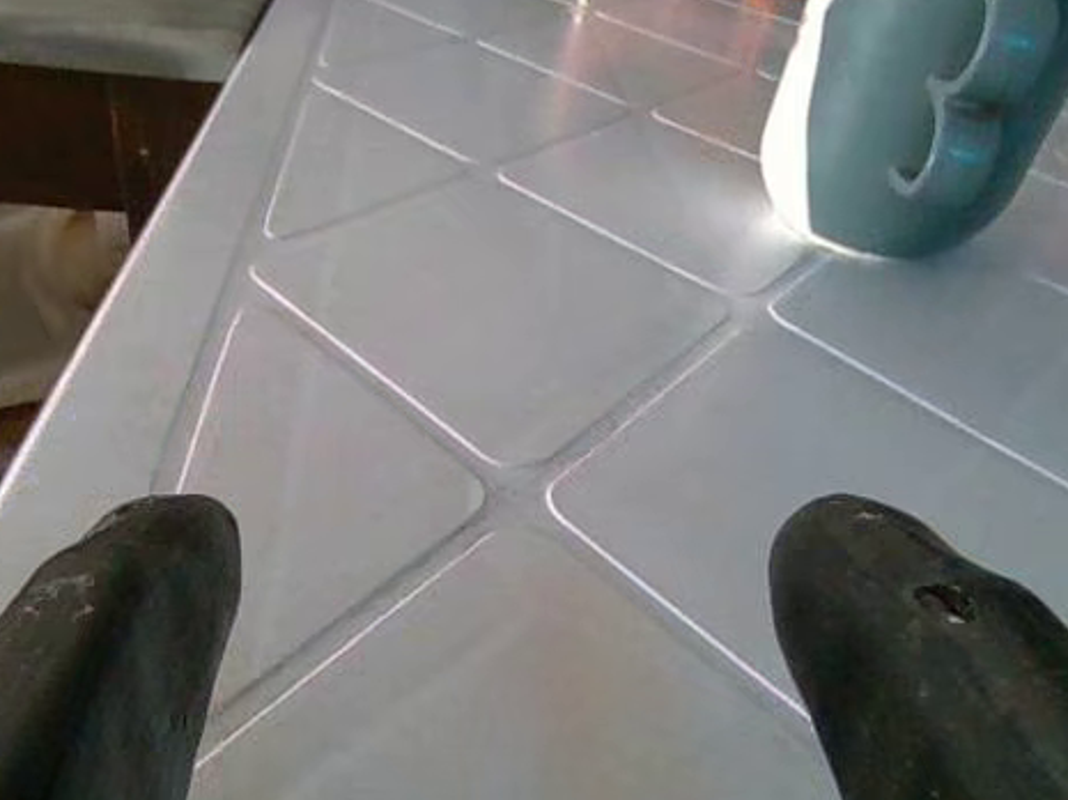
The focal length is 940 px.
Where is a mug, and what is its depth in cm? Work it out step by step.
Location: (940, 81)
Endpoints: (801, 32), (1055, 119)
Span in the image = √((1055 - 801)² + (119 - 32)²) = 268 px
Actual span ≈ 7.1 cm
Depth = focal length · actual span / span in the image = 940 · 7.1 / 268 = 24.9 cm
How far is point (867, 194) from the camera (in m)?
0.257
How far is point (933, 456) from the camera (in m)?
0.203
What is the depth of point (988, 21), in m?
0.220
